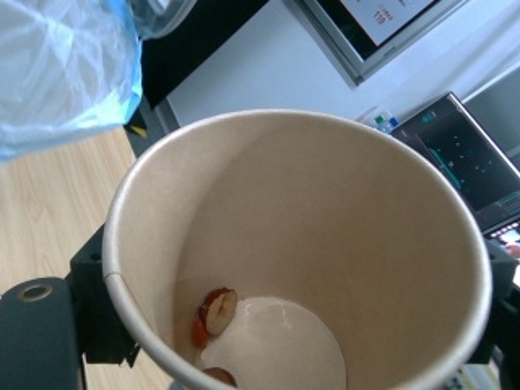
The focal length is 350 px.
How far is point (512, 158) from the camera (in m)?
1.69
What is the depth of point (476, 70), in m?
1.53
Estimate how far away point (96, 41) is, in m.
0.19
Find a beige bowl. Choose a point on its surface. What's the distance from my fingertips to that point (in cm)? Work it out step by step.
Where the fingertips would meet: pixel (272, 215), depth: about 11.2 cm
Beige bowl: pixel (277, 203), depth: about 12.2 cm
Forward = object depth - fingertip depth = 12.2 - 11.2 = 1.0 cm
Right of the fingertips: about 0.2 cm
Down from the fingertips: about -0.3 cm
Total distance = sqrt(forward^2 + right^2 + down^2) = sqrt(1.0^2 + 0.2^2 + (-0.3)^2) = 1.1 cm
